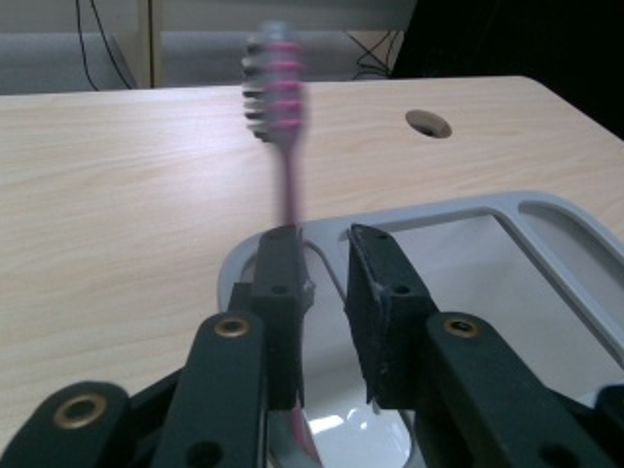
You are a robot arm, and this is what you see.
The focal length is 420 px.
Prompt: How far into the scene is the spot at <38, 80>, counting from the camera in centimetres?
Response: Around 128.8 centimetres.

Prompt: I want to know how far the spot at <135, 39> is from the camera. In centimetres, please.
Response: Around 128.0 centimetres.

Prompt: How far back is the spot at <195, 186> relative to the spot at <441, 266>, as seen by the camera in centimetres?
Response: Around 10.8 centimetres.

Prompt: What is the direct line distance between the spot at <441, 266> and the spot at <38, 80> in centimetres?
Response: Around 153.0 centimetres.

Prompt: From this vantage point, how far off is the spot at <63, 114> in centimetres?
Response: Around 31.1 centimetres.

